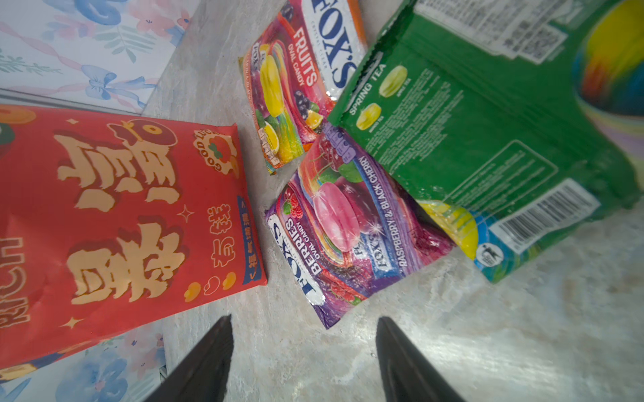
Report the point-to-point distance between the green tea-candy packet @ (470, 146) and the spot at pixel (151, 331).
87.9 cm
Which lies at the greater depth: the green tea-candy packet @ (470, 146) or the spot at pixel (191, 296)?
The spot at pixel (191, 296)
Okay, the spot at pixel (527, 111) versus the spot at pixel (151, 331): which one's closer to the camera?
The spot at pixel (527, 111)
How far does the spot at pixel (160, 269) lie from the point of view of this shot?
19.1 cm
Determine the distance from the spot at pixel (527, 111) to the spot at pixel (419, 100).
5.0 cm
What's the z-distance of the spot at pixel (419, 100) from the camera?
13.5 cm
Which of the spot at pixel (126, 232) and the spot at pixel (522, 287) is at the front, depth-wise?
The spot at pixel (522, 287)
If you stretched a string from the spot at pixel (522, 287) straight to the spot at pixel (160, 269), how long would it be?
25.6 cm
